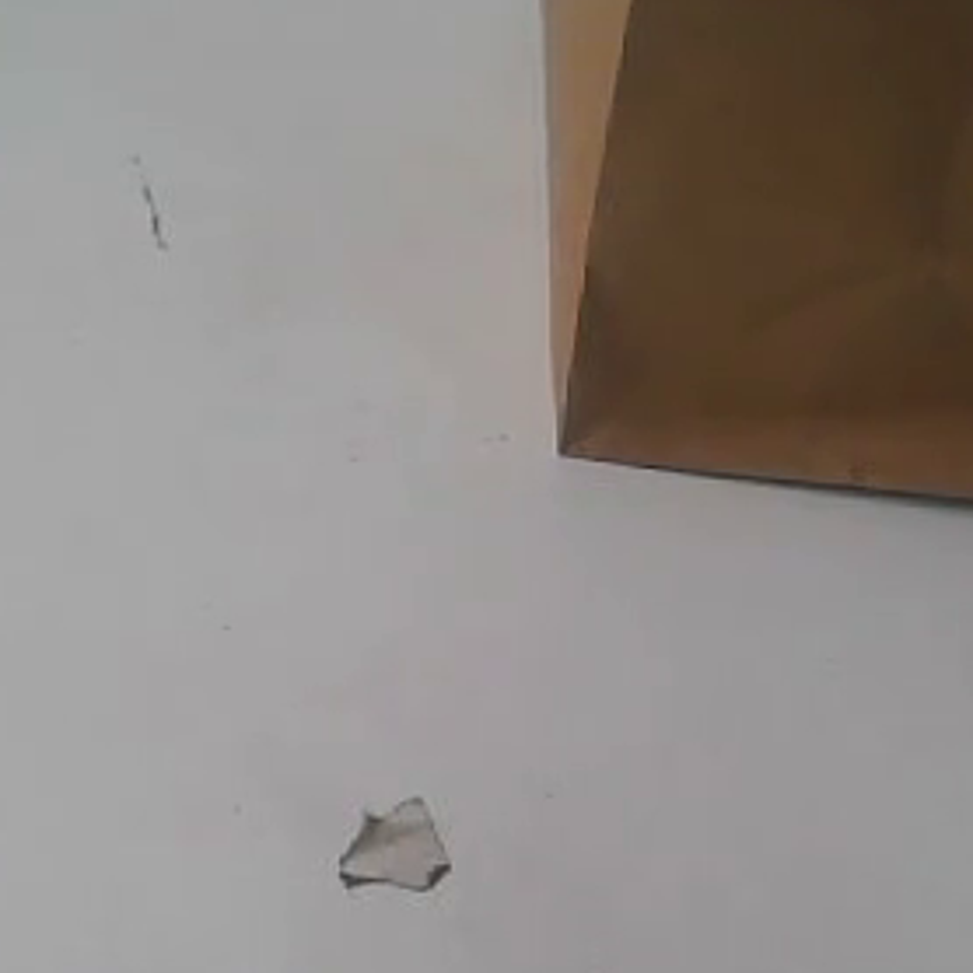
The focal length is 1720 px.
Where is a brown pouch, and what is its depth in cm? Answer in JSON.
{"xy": [911, 222], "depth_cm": 36.4}
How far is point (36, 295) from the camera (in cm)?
43.1
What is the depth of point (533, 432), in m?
0.424
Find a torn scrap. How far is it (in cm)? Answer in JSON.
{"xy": [397, 848], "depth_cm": 33.3}
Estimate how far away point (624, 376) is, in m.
0.403
